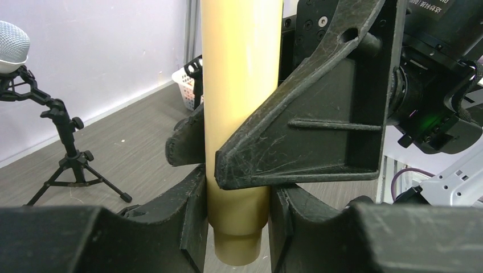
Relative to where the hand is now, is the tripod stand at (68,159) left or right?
Left
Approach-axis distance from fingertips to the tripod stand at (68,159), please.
Around 157 mm
